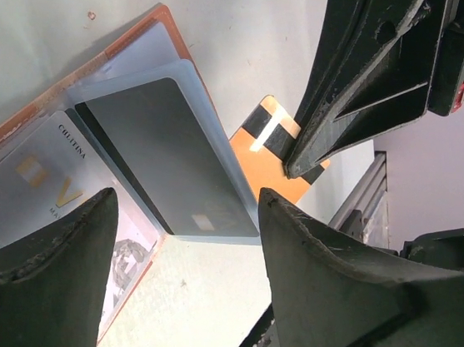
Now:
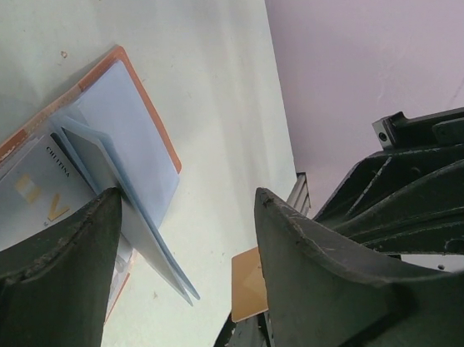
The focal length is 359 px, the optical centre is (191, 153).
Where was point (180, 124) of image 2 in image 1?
[233, 96]
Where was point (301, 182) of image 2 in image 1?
[379, 162]
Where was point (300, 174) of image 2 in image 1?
[379, 152]
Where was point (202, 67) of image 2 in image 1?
[268, 30]
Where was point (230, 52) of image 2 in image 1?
[307, 11]
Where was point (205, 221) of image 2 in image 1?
hidden
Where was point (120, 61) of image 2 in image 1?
[160, 23]
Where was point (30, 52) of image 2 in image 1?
[47, 14]
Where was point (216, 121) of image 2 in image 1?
[279, 93]
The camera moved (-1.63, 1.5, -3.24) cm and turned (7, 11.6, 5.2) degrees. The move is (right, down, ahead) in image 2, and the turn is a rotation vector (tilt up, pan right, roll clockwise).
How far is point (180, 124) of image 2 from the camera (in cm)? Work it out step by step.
Match in image 1: (233, 96)
Lens distortion: small
Corrected for the turn = (233, 96) rotated by (-7, -11.6, -5.2) degrees = (157, 140)
Parallax in x = 157 - 180 = -23 px
Pixels from centre = 157 - 191 = -34 px
Depth = (focal length * move right - pixels from centre * move ahead) / parallax = (359 * (-1.63) - (-34) * (-3.24)) / (-23) = (-585.17 - 110.16) / (-23) = -695.33 / (-23) = 30.2 cm
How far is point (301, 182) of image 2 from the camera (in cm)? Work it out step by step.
Match in image 1: (379, 162)
Lens distortion: small
Corrected for the turn = (379, 162) rotated by (-7, -11.6, -5.2) degrees = (297, 191)
Parallax in y = 191 - 182 = 9 px, too small to triangulate
Estimated depth ~ 71.1 cm
